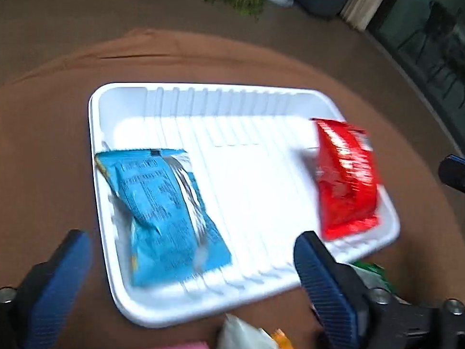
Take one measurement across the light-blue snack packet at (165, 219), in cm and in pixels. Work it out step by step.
Physical span ≈ 11.1 cm
Opposite edges: (145, 149), (184, 280)
Span in pixels = √((184 - 145)² + (280 - 149)²) = 137 px
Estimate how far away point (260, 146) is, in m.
0.348
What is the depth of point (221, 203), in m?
0.288
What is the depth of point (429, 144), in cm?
159.8
